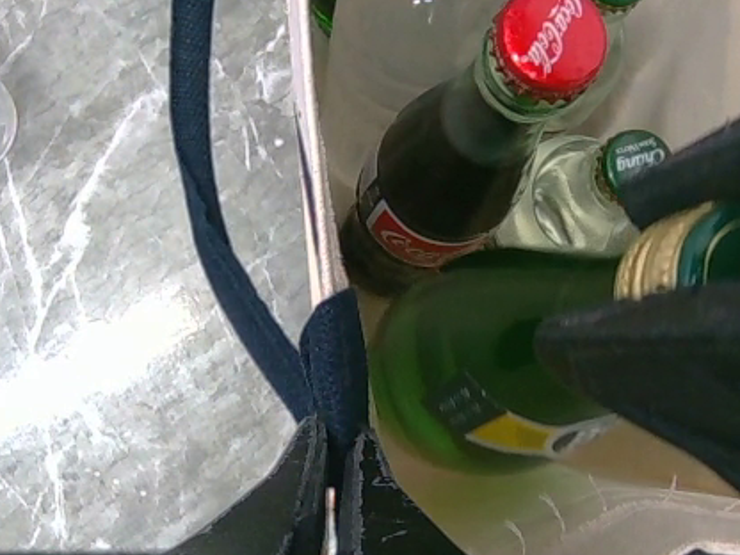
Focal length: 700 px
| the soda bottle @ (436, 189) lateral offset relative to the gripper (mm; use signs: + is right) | 25 |
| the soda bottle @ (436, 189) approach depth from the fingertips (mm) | 105 |
